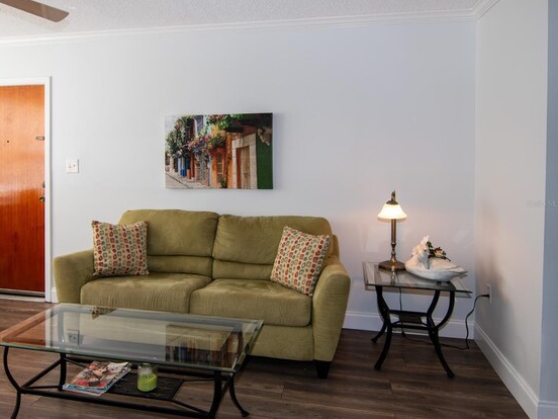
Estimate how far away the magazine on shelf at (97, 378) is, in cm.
215.4
